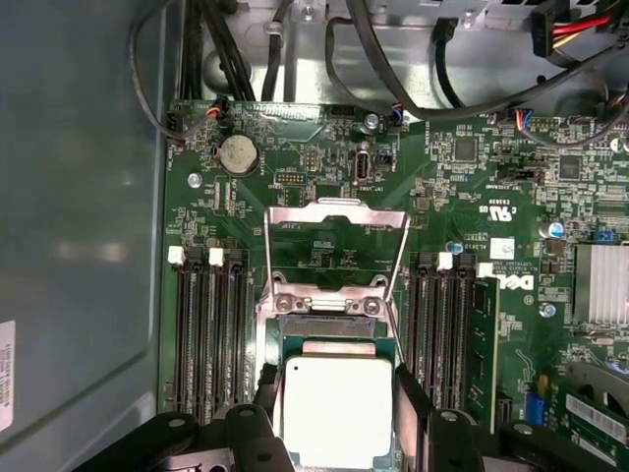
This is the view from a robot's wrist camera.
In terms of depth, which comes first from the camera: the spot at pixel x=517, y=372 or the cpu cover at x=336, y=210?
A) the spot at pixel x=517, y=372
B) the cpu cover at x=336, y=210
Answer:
B) the cpu cover at x=336, y=210
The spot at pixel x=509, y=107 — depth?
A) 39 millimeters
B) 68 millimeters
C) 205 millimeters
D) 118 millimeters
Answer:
C) 205 millimeters
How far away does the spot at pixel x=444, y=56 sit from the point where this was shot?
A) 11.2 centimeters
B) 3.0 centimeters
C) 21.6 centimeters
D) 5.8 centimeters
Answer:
C) 21.6 centimeters
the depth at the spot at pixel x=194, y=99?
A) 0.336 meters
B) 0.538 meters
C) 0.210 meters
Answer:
C) 0.210 meters
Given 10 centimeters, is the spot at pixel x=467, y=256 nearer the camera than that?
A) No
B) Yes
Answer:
A) No
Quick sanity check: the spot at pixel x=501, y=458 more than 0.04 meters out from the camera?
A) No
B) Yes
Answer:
B) Yes
